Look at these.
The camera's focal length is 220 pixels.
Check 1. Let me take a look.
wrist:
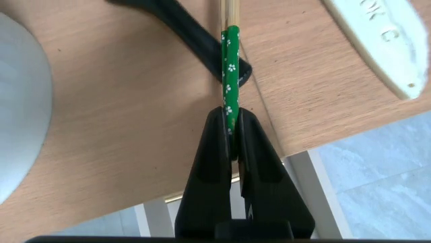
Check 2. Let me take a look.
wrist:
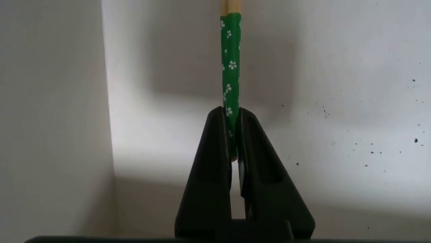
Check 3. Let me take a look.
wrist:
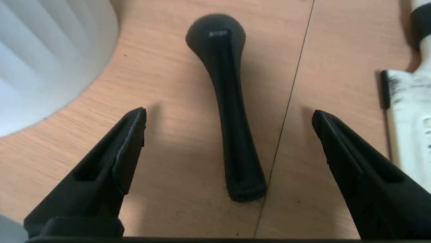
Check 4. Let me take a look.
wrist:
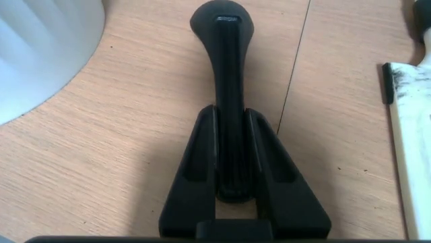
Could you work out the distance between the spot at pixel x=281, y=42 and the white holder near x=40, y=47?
16 cm
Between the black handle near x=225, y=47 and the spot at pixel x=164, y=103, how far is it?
6 cm
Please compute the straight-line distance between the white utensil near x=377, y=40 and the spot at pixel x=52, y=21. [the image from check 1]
26 cm
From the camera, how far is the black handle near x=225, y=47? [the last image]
14 cm
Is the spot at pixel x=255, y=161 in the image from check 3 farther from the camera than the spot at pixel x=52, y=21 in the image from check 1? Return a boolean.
false
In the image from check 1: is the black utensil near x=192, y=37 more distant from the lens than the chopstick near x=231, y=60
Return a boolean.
true
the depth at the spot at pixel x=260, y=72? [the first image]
17 cm
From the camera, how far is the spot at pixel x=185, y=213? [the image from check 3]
14 cm
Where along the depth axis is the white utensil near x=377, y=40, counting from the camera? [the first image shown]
15 cm
